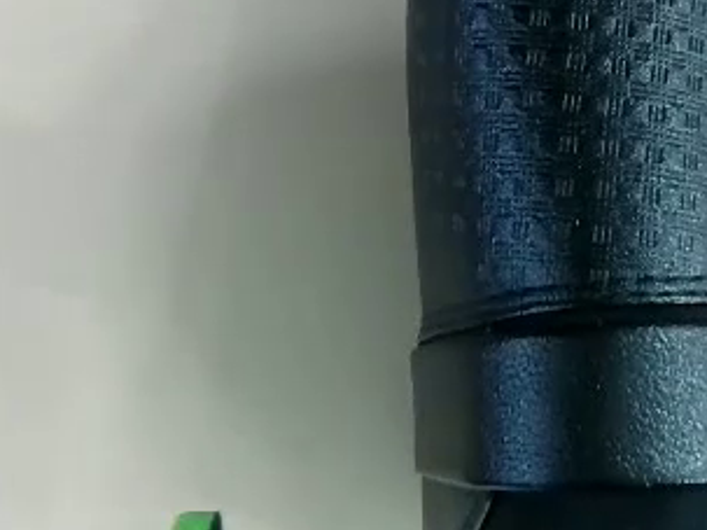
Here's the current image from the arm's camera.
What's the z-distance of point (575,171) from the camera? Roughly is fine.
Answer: ~11cm
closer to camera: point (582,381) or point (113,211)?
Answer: point (582,381)
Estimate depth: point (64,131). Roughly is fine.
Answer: ~18cm
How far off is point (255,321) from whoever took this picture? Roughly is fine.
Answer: ~20cm
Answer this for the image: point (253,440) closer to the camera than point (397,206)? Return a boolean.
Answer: false
